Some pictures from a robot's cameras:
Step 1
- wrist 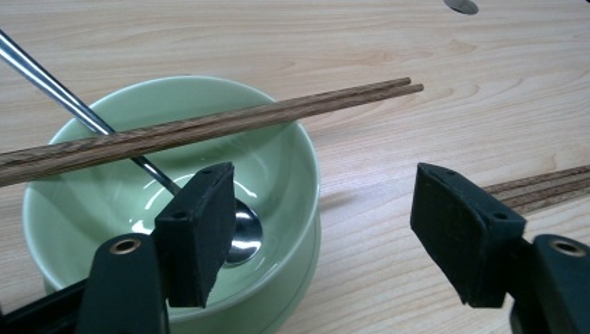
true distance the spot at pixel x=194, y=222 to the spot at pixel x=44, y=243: 8.5 centimetres.
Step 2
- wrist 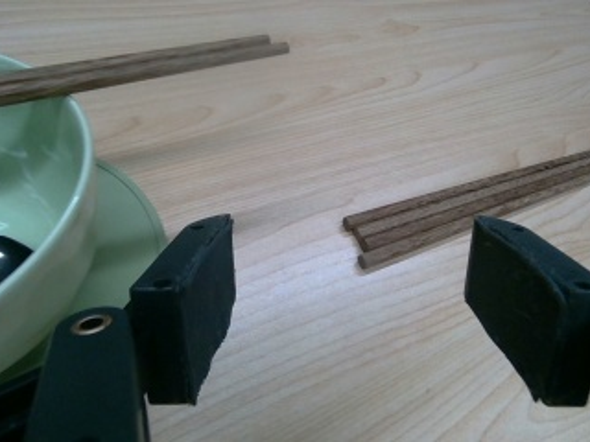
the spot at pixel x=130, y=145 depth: 22.1 centimetres.
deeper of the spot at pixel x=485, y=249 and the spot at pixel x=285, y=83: The spot at pixel x=285, y=83.
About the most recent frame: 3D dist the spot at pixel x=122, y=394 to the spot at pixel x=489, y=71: 36.5 centimetres.
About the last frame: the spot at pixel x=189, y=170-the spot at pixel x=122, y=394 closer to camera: The spot at pixel x=122, y=394.
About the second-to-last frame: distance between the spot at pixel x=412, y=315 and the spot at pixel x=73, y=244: 18.1 centimetres.
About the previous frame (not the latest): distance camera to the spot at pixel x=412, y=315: 18.1 centimetres.
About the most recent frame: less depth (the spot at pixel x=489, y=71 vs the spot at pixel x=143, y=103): The spot at pixel x=143, y=103.
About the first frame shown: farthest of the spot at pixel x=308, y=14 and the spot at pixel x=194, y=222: The spot at pixel x=308, y=14.
